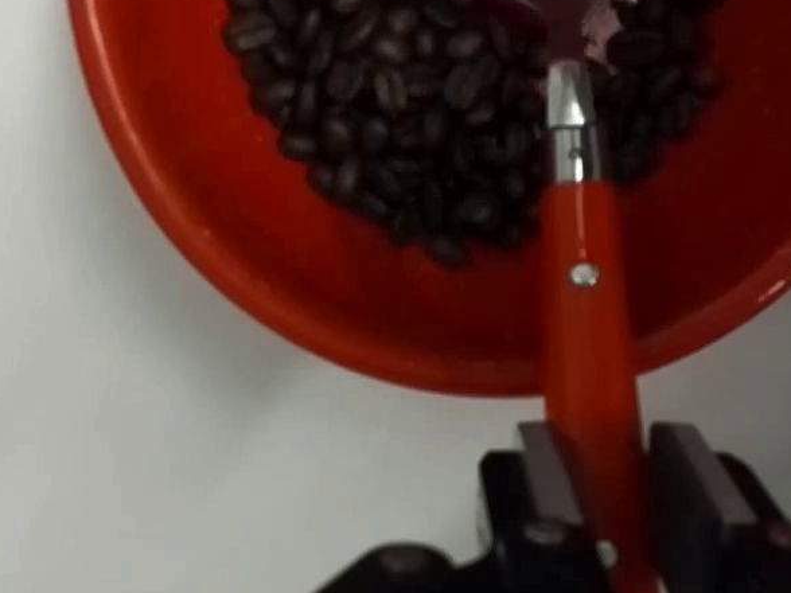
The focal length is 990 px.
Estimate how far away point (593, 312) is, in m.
0.17
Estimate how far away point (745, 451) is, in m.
0.25
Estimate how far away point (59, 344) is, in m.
0.25
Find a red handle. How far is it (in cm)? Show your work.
Location: (587, 319)
Edge pixels: (547, 410), (638, 401)
Span in the image = √((638 − 547)² + (410 − 401)²) = 91 px
Actual span ≈ 1.6 cm
Distance from the camera = focal length × actual span / span in the image = 990 × 1.6 / 91 = 17.4 cm
